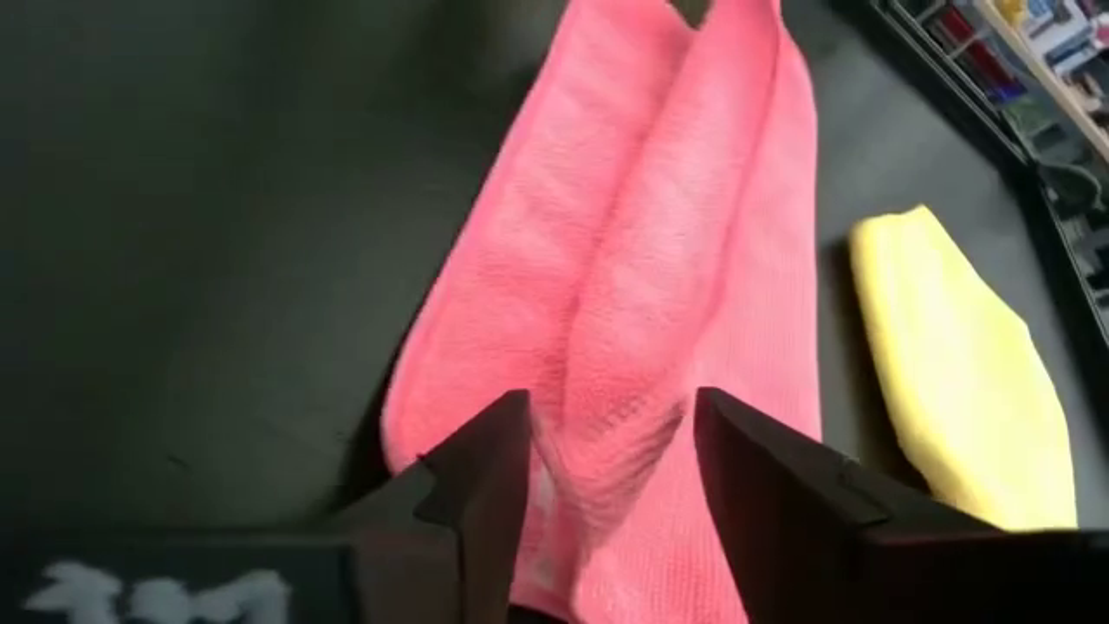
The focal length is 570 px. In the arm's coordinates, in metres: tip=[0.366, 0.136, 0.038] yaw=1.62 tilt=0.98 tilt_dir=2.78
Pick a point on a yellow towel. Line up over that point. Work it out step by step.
Yellow towel: at (972, 401)
Where the gripper would land: (553, 439)
Offset right in the image ≈ 0.243 m
Offset up in the image ≈ 0.059 m
Image right, in the arm's axes = (cos(yaw), sin(yaw)) = (cos(1.62), sin(1.62)) = (-0.049, 0.999)
Image up, in the arm's axes = (-sin(yaw), cos(yaw)) = (-0.999, -0.049)
Move = offset right * image right + offset up * image up = 0.243 * (-0.049, 0.999) + 0.059 * (-0.999, -0.049) = (-0.071, 0.240) m
Goal = tip + move = (0.366, 0.136) + (-0.071, 0.240) = (0.295, 0.376) m
Distance to move = sqrt((-0.071)^2 + 0.240^2) = 0.250 m
Lined up already (within 0.02 m)? 0.250 >= 0.02, so no
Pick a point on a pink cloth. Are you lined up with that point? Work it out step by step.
Pink cloth: at (621, 297)
Where the gripper would land: (553, 439)
Offset right in the image ≈ 0.019 m
Offset up in the image ≈ 0.041 m
Image right, in the arm's axes = (cos(yaw), sin(yaw)) = (cos(1.62), sin(1.62)) = (-0.049, 0.999)
Image up, in the arm's axes = (-sin(yaw), cos(yaw)) = (-0.999, -0.049)
Move = offset right * image right + offset up * image up = 0.019 * (-0.049, 0.999) + 0.041 * (-0.999, -0.049) = (-0.042, 0.017) m
Goal = tip + move = (0.366, 0.136) + (-0.042, 0.017) = (0.324, 0.153) m
Distance to move = sqrt((-0.042)^2 + 0.017^2) = 0.045 m
Lined up (within 0.02 m)? 0.045 >= 0.02, so no
